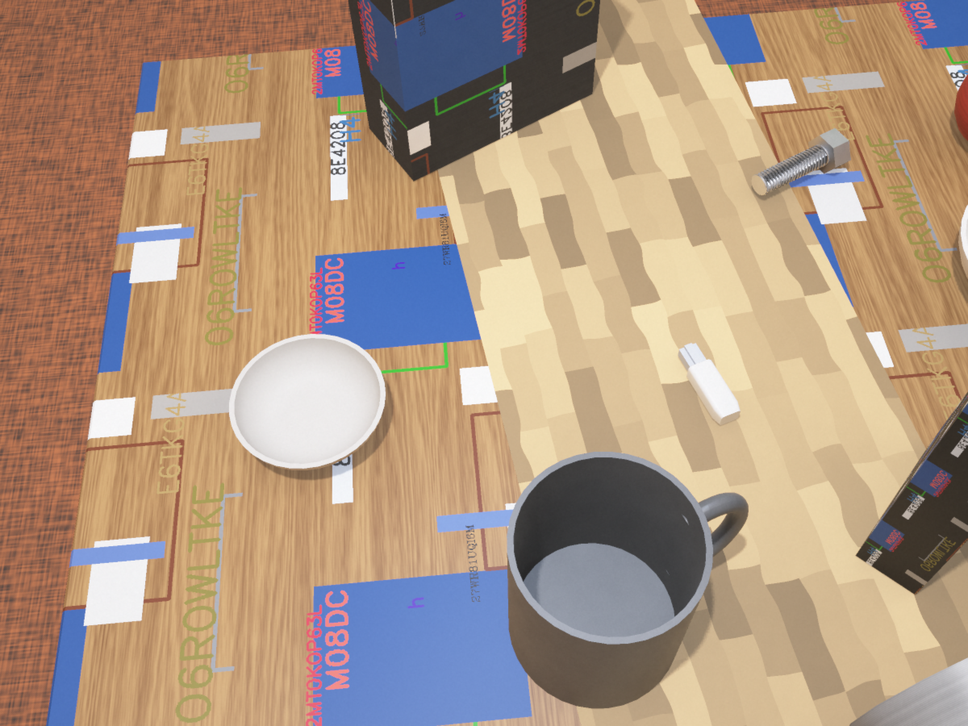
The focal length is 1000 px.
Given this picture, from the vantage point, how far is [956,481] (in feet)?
1.485

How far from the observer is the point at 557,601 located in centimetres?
53.9

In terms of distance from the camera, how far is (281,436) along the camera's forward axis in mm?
599

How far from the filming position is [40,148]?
159.5cm

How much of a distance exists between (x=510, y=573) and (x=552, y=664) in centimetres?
5.8

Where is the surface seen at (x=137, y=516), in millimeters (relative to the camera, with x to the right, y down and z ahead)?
(-199, 88, 577)

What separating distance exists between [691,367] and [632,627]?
0.540 ft

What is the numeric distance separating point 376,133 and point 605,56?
192 millimetres

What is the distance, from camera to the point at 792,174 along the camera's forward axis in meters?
0.686

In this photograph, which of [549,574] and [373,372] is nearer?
[549,574]

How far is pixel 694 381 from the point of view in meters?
0.607

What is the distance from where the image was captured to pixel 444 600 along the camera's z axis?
0.545 metres

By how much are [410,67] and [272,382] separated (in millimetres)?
216

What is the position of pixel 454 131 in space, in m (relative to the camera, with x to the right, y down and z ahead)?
(-0.020, -0.161, 0.698)

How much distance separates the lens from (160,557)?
56.3 cm

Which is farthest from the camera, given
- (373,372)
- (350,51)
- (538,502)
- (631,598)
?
(350,51)
